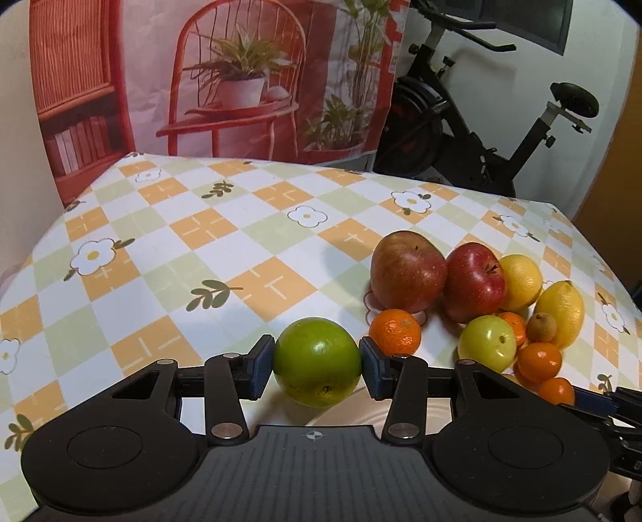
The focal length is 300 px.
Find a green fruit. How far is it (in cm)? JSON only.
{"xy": [316, 361], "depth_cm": 12.9}
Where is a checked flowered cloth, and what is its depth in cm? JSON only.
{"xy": [240, 241], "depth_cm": 28.2}
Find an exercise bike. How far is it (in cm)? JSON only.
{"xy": [461, 157], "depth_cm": 109.4}
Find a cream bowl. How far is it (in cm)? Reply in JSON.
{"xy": [344, 418], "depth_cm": 14.9}
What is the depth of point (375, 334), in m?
0.196
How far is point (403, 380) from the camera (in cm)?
8.6
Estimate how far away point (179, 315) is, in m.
0.212
